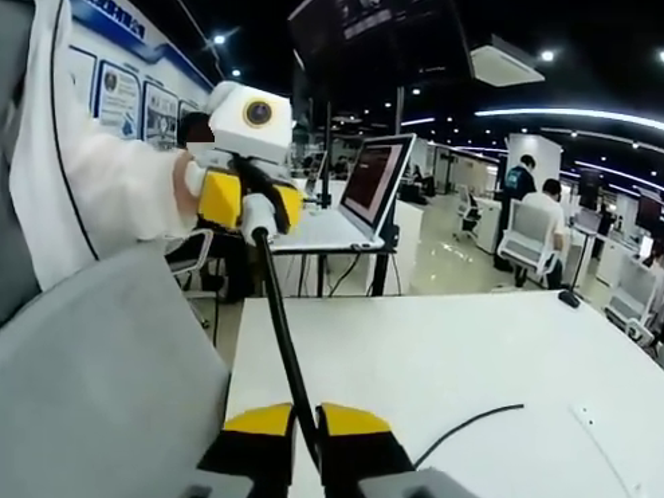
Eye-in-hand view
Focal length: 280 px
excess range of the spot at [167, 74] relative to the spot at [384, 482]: 193 cm.
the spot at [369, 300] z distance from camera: 66 cm.
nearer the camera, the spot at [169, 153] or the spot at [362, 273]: The spot at [169, 153].
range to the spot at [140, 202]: 26 cm.
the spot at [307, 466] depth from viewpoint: 25 cm.
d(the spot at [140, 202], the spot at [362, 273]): 202 cm.
